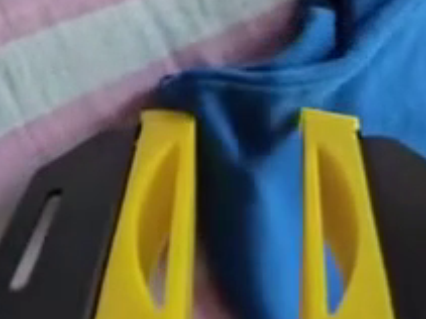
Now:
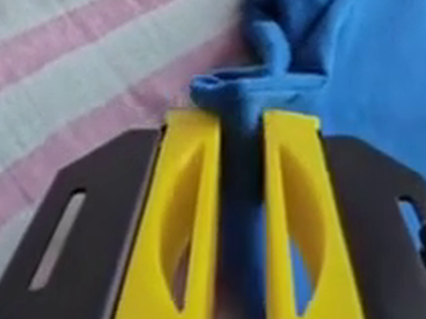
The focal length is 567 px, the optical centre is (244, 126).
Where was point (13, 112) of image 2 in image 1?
[44, 58]
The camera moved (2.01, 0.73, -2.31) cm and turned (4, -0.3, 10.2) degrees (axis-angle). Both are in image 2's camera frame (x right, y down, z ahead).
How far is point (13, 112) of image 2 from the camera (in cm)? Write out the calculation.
Match in image 1: (44, 58)
Lens distortion: too large to triangulate
Estimated depth: about 19.4 cm
